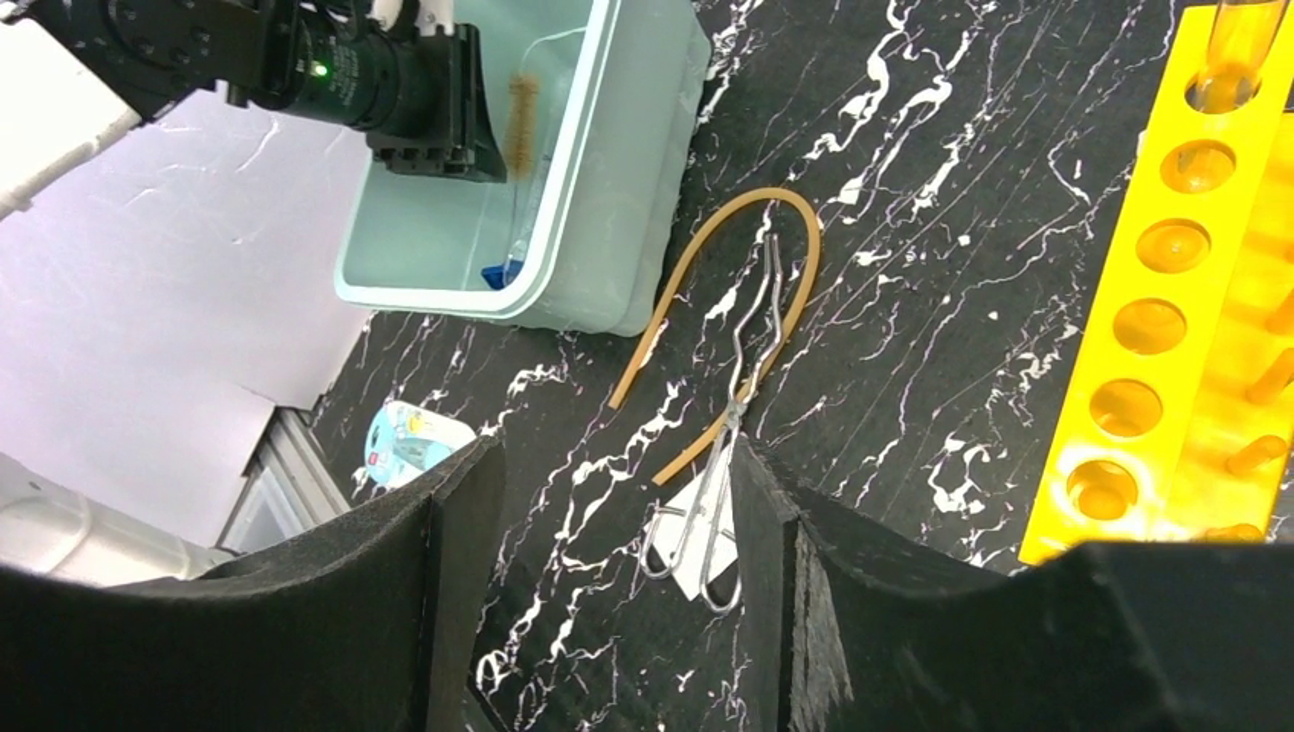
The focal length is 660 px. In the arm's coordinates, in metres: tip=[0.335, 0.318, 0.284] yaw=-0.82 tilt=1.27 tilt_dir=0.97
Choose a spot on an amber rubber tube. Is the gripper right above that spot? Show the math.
Amber rubber tube: at (766, 194)
Going straight down, the gripper lands at: (911, 534)
Error right in the picture ~ -0.061 m
Error up in the picture ~ 0.232 m
Picture right, in the arm's axes = (cos(yaw), sin(yaw)) = (cos(-0.82), sin(-0.82)) = (0.682, -0.731)
Picture up, in the arm's axes = (-sin(yaw), cos(yaw)) = (0.731, 0.682)
Move = error right * picture right + error up * picture up = -0.061 * (0.682, -0.731) + 0.232 * (0.731, 0.682) = (0.128, 0.203) m
New position = tip + move = (0.335, 0.318) + (0.128, 0.203) = (0.463, 0.521) m
Distance to move = sqrt(0.128**2 + 0.203**2) = 0.240 m
Lined up (within 0.02 m)? 0.240 >= 0.02, so no
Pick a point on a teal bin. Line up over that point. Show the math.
Teal bin: at (612, 54)
Going straight down, the gripper lands at: (911, 534)
Error right in the picture ~ -0.096 m
Error up in the picture ~ 0.269 m
Picture right, in the arm's axes = (cos(yaw), sin(yaw)) = (cos(-0.82), sin(-0.82)) = (0.682, -0.731)
Picture up, in the arm's axes = (-sin(yaw), cos(yaw)) = (0.731, 0.682)
Move = error right * picture right + error up * picture up = -0.096 * (0.682, -0.731) + 0.269 * (0.731, 0.682) = (0.131, 0.254) m
New position = tip + move = (0.335, 0.318) + (0.131, 0.254) = (0.466, 0.572) m
Distance to move = sqrt(0.131**2 + 0.254**2) = 0.286 m
Lined up before the move (within 0.02 m)? 0.286 >= 0.02, so no
